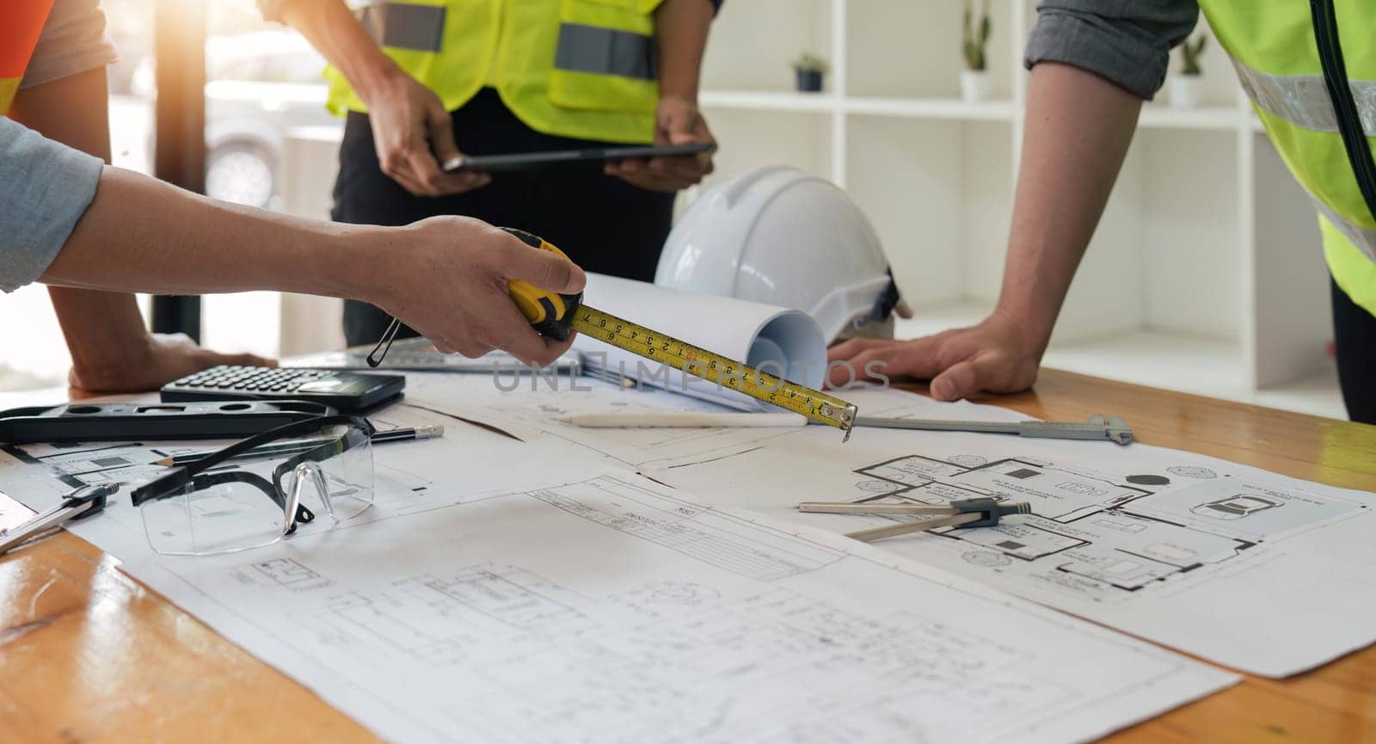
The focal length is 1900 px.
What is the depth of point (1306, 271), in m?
2.283
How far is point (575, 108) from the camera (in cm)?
187.1
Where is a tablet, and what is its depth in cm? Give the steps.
Location: (568, 156)
Endpoints: (445, 167), (715, 144)
Span in pixels = √((715 - 445)² + (167 - 144)²) = 271 px
True span ≈ 24.5 cm
Depth = focal length · true span / span in pixels = 1900 · 24.5 / 271 = 171.8 cm
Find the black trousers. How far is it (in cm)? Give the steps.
Location: (508, 201)
Endpoints: (334, 187), (671, 212)
Span in pixels = √((671 - 334)² + (212 - 187)²) = 338 px
True span ≈ 33.6 cm
Depth = focal length · true span / span in pixels = 1900 · 33.6 / 338 = 188.9 cm
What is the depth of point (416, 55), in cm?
182.2
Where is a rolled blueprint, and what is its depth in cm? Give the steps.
Location: (706, 332)
Endpoints: (580, 337), (825, 356)
Span in pixels = √((825 - 580)² + (356 - 337)²) = 246 px
True span ≈ 19.2 cm
Depth = focal length · true span / span in pixels = 1900 · 19.2 / 246 = 148.3 cm
